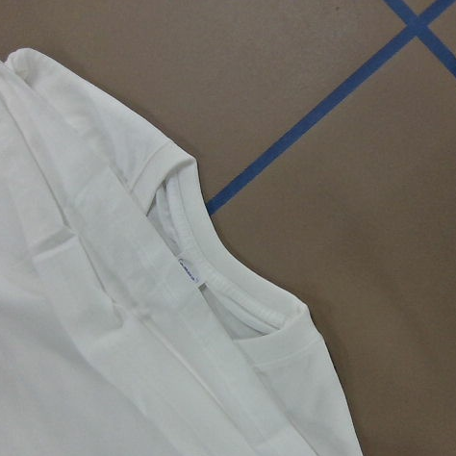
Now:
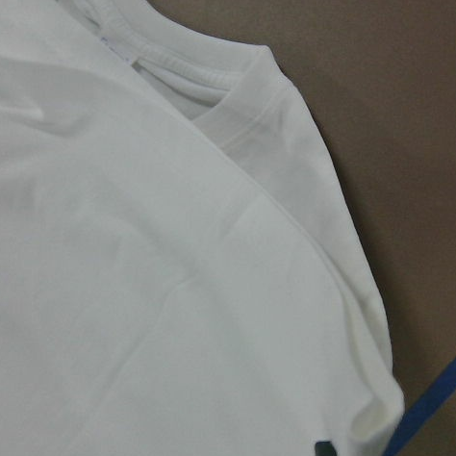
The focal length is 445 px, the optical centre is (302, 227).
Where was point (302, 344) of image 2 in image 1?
out of view
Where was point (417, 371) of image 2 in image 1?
out of view
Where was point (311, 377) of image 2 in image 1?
out of view
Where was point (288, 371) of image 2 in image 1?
out of view
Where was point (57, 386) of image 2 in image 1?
out of view
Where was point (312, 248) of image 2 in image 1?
out of view
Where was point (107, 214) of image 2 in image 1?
out of view
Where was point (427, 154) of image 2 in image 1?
out of view
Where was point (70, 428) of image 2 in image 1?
out of view
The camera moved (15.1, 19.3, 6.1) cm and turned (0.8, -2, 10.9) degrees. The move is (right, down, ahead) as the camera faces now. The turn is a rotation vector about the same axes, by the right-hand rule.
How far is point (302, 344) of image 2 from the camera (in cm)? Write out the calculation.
Same point in image 1: out of view, so can't triangulate
Estimated depth ≈ 19.8 cm
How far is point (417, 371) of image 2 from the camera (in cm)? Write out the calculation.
Same point in image 1: out of view, so can't triangulate
Estimated depth ≈ 22.5 cm
